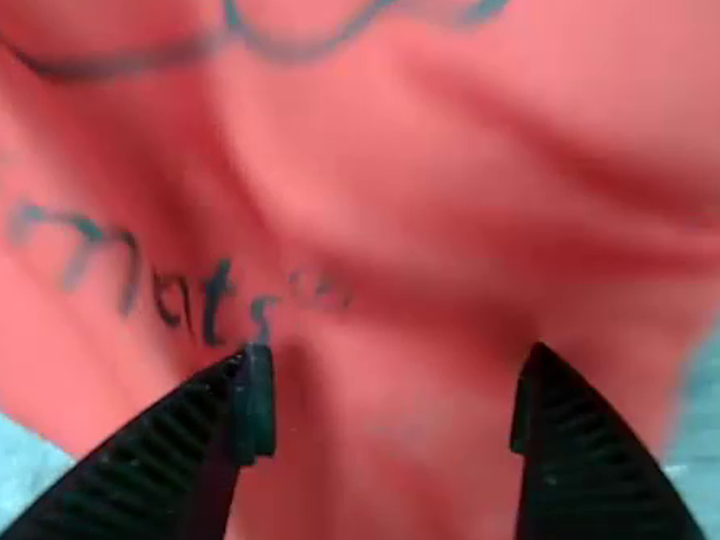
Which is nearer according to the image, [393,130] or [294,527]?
[393,130]

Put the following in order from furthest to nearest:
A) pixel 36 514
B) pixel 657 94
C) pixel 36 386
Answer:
pixel 36 386
pixel 657 94
pixel 36 514

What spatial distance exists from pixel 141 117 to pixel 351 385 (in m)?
0.063

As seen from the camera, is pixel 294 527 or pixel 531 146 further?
pixel 294 527

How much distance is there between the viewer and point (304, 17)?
114 mm

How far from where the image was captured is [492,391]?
14.1cm

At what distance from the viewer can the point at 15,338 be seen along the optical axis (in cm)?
13.9

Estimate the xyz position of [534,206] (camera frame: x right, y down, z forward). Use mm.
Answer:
(29, -10, 124)

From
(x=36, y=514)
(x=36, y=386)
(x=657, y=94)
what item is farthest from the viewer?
(x=36, y=386)

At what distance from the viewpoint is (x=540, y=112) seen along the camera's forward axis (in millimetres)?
116

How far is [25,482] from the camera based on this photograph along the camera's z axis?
16.0 cm

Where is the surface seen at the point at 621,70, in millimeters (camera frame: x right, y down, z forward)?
(38, -29, 111)

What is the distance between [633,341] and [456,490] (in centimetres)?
4.5

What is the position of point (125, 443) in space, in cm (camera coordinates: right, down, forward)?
(-3.2, 2.4, 10.0)

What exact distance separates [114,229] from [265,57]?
0.041 metres

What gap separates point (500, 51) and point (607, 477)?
62 millimetres

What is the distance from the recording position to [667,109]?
11.4 centimetres

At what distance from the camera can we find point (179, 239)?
0.134m

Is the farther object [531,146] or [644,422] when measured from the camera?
[644,422]

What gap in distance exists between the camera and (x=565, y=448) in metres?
0.102

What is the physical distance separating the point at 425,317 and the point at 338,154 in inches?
1.35

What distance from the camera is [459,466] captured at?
14.8 cm

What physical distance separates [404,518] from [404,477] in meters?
0.010
